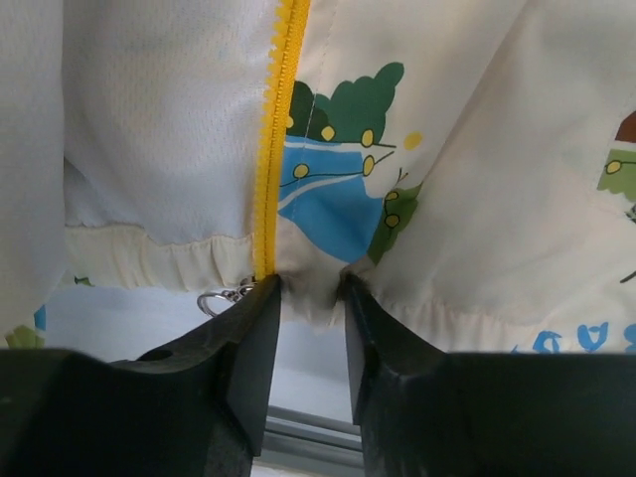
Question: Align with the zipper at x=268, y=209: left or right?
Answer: left

